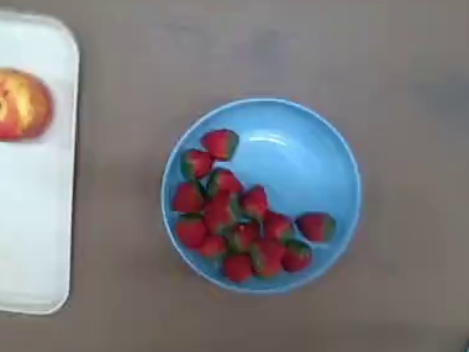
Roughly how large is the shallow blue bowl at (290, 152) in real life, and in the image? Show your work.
Actual span ≈ 19.7 cm
Opposite edges: (162, 204), (360, 187)
Span in the image = sqrt((360 - 162)^2 + (204 - 187)^2) = 199 px
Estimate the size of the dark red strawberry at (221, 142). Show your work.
Actual span ≈ 3.1 cm
Opposite edges: (210, 153), (233, 131)
Span in the image = sqrt((233 - 210)^2 + (153 - 131)^2) = 32 px
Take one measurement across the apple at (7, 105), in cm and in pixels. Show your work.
Actual span ≈ 6.3 cm
Opposite edges: (7, 69), (7, 140)
Span in the image = 140 - 69 = 71 px
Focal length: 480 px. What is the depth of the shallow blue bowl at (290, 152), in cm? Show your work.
Depth = focal length * actual span / span in the image = 480 * 19.7 / 199 = 47.5 cm
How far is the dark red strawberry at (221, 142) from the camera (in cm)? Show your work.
Depth = focal length * actual span / span in the image = 480 * 3.1 / 32 = 46.5 cm
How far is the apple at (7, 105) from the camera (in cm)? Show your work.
Depth = focal length * actual span / span in the image = 480 * 6.3 / 71 = 42.6 cm
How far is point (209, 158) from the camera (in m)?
0.464
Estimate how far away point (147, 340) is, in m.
0.544
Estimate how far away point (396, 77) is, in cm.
46.8
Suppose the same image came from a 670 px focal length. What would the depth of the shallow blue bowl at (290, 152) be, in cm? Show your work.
Depth = focal length * actual span / span in the image = 670 * 19.7 / 199 = 66.3 cm
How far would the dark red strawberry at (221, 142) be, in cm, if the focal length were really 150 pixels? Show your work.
Depth = focal length * actual span / span in the image = 150 * 3.1 / 32 = 14.5 cm
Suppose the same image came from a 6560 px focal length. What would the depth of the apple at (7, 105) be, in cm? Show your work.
Depth = focal length * actual span / span in the image = 6560 * 6.3 / 71 = 582.1 cm
